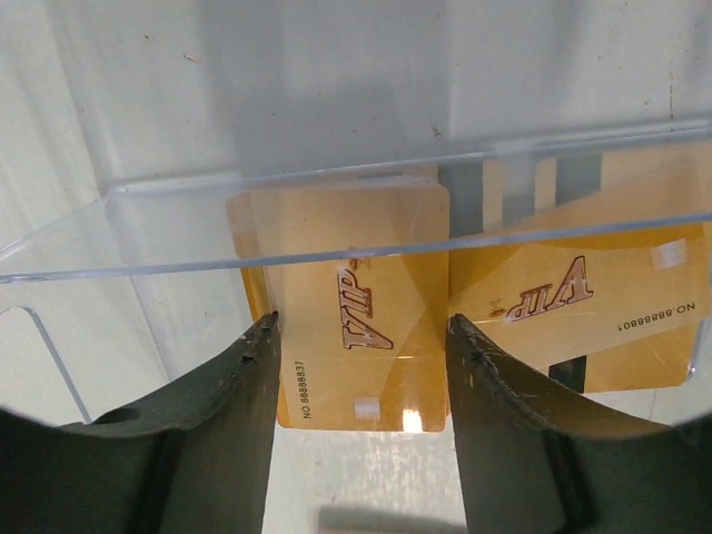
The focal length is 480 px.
Question: How far apart are the point at (86, 98) and the point at (190, 191) in real space, point to point? Roughly is fine.
Answer: 38mm

Question: How far apart are the point at (506, 333) and the point at (219, 307) in real space, point to point? Roughly is fine.
Answer: 99mm

Question: How far apart are the point at (503, 158) and the point at (412, 141) in real space, point to point? Roughly is fine.
Answer: 27mm

